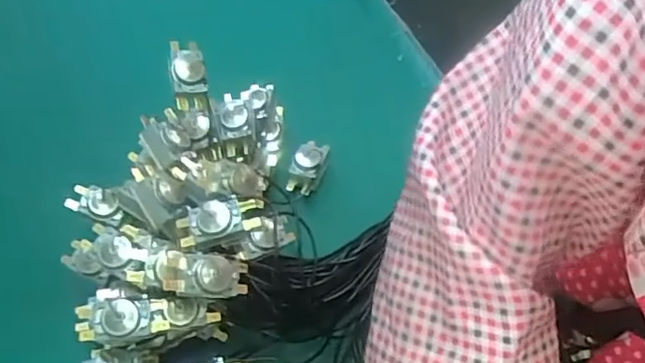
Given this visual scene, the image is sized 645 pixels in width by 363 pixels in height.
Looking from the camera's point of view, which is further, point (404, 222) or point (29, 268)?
point (29, 268)

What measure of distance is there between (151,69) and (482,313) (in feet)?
2.123

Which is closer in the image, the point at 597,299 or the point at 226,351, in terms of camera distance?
the point at 597,299

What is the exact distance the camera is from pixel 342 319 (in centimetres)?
48.0

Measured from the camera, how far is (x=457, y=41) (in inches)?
66.09

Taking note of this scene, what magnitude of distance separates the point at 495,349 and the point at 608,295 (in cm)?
12.5

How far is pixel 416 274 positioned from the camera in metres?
0.371

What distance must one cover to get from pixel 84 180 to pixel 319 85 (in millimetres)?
372

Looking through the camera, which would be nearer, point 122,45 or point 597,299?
point 597,299

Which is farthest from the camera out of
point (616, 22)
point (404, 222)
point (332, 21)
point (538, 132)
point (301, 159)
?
point (332, 21)

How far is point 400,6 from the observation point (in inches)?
64.71

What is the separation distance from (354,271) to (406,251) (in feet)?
0.383

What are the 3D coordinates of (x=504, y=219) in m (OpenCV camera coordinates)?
(0.092, 0.019, 0.301)

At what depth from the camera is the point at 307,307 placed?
0.477 m

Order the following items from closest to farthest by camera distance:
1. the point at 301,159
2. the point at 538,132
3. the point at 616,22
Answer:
the point at 616,22, the point at 538,132, the point at 301,159

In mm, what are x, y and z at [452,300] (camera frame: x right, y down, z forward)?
(75, 69, 342)

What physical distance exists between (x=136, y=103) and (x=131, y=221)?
0.398 meters

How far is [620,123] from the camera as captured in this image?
0.812 ft

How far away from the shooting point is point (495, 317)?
1.076ft

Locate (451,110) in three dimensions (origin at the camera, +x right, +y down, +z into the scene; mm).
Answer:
(81, -44, 372)

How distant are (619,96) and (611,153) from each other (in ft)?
0.098

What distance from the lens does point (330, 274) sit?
48.7 centimetres

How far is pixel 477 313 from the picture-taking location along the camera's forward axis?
1.100ft
